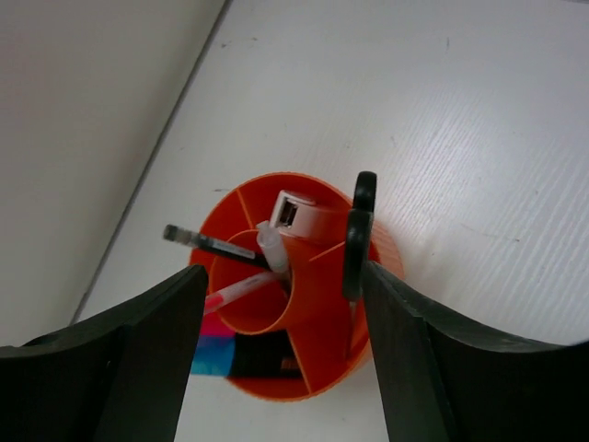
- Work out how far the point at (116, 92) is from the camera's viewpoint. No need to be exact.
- 41 centimeters
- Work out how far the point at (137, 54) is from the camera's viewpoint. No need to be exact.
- 41 centimeters
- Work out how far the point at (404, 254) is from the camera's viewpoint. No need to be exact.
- 29 centimeters
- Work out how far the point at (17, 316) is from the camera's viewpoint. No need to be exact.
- 44 centimeters
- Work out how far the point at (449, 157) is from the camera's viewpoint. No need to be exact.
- 29 centimeters
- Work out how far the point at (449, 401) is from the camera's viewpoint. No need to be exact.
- 7 centimeters
